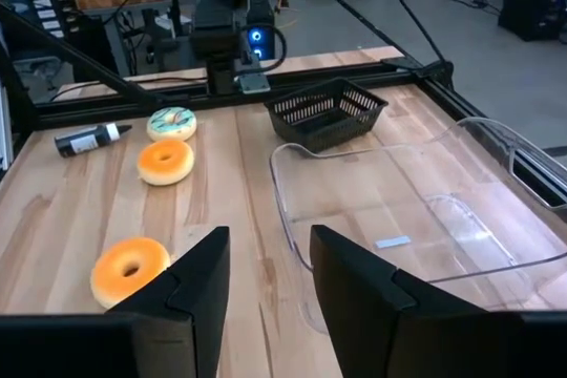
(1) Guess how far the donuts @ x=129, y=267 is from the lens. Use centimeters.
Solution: 36.1 cm
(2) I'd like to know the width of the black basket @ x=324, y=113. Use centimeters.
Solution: 16.5 cm
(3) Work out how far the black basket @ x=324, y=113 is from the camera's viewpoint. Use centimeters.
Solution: 58.2 cm
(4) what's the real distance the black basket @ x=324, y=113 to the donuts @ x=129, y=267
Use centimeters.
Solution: 39.8 cm
